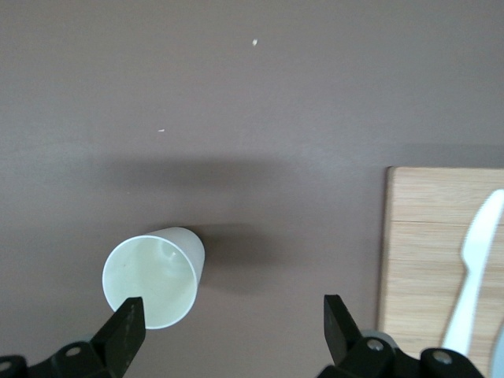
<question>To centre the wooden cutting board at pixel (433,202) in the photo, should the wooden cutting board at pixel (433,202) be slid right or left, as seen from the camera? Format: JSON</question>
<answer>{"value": "left"}</answer>
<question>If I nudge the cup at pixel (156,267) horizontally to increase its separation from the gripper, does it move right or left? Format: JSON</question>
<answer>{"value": "left"}</answer>
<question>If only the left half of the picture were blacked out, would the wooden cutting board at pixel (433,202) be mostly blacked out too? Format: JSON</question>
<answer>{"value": "no"}</answer>
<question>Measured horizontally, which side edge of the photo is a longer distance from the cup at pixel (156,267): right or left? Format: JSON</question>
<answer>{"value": "right"}</answer>
